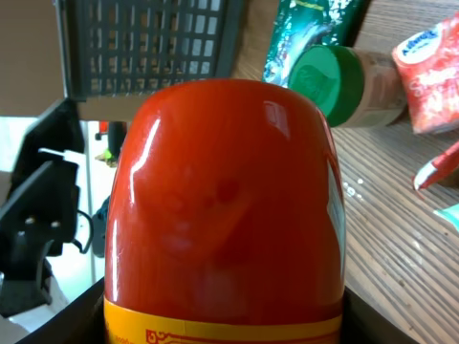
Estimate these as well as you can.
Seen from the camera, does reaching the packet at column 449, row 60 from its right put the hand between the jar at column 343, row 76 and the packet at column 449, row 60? no
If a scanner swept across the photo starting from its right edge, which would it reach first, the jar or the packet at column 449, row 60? the packet
